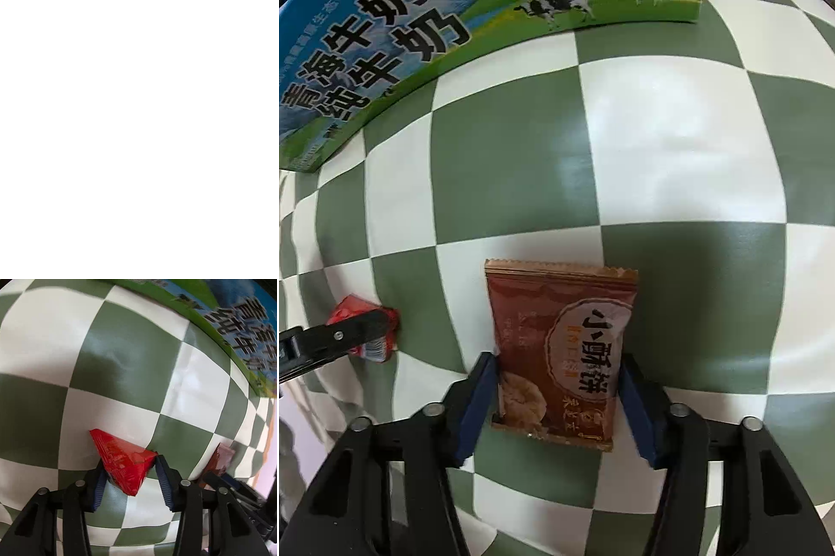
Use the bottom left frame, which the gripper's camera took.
distance from the surface at <129, 359> to the surface at <149, 390>? (Unit: inches) Answer in a sentence.
distance from the surface at <129, 359> to the surface at <149, 390> is roughly 1.1 in

Between the surface at <83, 458> and the checkered tablecloth at pixel <23, 415>, what's closest to the camera? Answer in a sentence.
Between the surface at <83, 458> and the checkered tablecloth at pixel <23, 415>, the one closer to the camera is the checkered tablecloth at pixel <23, 415>.

What's the camera's distance to the surface at <67, 376>? (Unit: inches) Answer in a sentence.
Seen from the camera, the surface at <67, 376> lies at a depth of 2.9 in.

How far off is the surface at <125, 338> from whoever took this picture? (Unit: inches) Answer in a sentence.
The surface at <125, 338> appears at a camera distance of 3.3 in.

